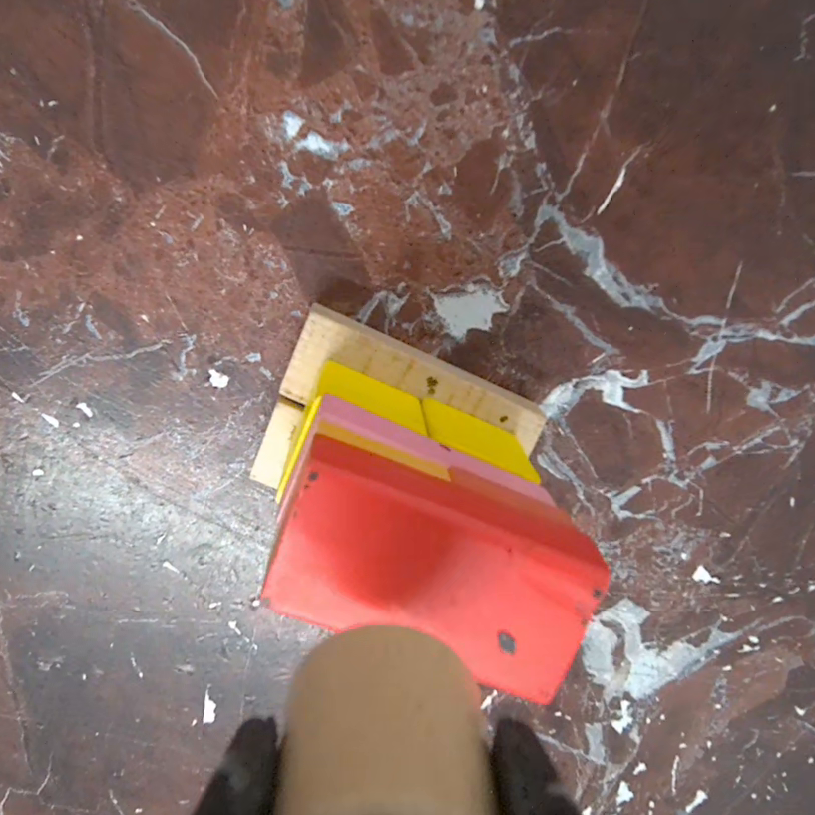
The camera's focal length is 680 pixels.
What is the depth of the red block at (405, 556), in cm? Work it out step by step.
Physical span ≈ 6.1 cm
Opposite edges: (281, 513), (588, 620)
Apparent span = √((588 − 281)² + (620 − 513)²) = 325 px
Distance = focal length × physical span ÷ apparent span = 680 × 6.1 ÷ 325 = 12.8 cm
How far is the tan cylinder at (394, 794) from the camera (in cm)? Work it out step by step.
Physical span ≈ 2.6 cm
Opposite edges: (277, 794), (493, 794)
Apparent span = 493 − 277 = 216 px
Distance = focal length × physical span ÷ apparent span = 680 × 2.6 ÷ 216 = 8.2 cm
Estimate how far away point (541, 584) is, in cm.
12.5
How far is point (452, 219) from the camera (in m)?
0.197
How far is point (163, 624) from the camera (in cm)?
22.8
